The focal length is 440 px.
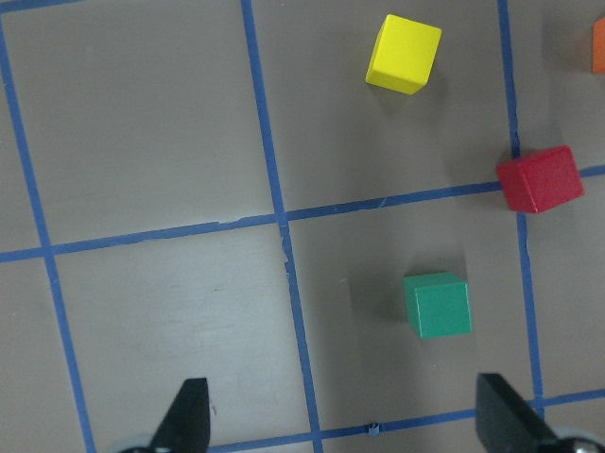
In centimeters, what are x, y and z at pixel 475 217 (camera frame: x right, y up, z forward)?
(17.3, 1.1, 44.5)

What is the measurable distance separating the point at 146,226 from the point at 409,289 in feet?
0.88

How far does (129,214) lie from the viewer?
439 mm

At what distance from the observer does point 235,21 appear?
16.52 inches

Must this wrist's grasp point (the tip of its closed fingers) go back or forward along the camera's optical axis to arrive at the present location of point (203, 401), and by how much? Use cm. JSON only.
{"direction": "back", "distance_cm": 2.1}

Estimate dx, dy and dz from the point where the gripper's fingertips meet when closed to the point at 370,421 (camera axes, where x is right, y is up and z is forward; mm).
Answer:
(57, -149, 307)

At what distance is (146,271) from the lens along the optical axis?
446 millimetres

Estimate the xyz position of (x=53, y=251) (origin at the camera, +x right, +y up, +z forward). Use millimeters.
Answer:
(-254, -23, 443)

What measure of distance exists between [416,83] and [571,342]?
1.038 feet

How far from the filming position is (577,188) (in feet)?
1.29

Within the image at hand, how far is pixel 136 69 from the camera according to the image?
42.3cm

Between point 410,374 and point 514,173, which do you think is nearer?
point 514,173

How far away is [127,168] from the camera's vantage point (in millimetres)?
434

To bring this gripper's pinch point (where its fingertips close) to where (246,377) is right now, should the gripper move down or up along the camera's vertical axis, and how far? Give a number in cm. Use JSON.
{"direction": "down", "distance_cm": 10.0}

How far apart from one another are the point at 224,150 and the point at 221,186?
36 mm

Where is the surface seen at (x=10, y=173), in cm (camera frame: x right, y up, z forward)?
(-29.1, 5.5, 43.3)

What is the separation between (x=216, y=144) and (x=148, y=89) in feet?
0.28

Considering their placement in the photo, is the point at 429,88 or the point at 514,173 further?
the point at 429,88

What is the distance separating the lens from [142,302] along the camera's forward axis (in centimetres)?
45.0

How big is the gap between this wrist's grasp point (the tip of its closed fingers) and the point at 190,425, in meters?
0.06

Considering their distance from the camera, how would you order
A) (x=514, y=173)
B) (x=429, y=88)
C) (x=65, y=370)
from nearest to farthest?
(x=514, y=173) < (x=429, y=88) < (x=65, y=370)

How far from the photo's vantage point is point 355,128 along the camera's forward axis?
433 mm

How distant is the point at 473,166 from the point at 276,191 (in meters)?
0.20

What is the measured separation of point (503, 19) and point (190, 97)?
31.2 centimetres

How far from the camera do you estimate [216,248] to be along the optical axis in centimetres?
44.5

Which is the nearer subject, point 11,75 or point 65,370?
point 11,75

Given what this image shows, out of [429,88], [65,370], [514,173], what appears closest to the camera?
[514,173]
